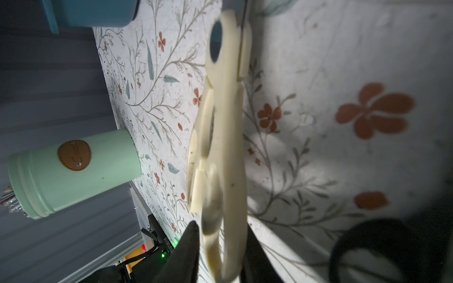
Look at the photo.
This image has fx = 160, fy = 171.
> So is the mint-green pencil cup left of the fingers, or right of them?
left
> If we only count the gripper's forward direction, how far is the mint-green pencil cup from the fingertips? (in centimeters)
12.5
